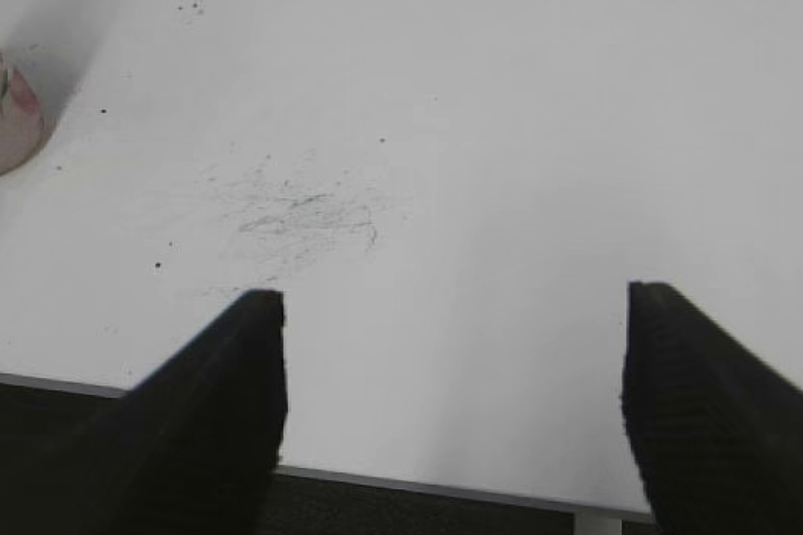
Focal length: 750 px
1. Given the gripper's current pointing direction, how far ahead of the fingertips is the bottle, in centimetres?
Depth-wise, along the approach, the bottle lies in front of the fingers by 29.0 centimeters.
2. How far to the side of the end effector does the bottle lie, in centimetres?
The left-right offset of the bottle with respect to the end effector is 23.6 centimeters left.
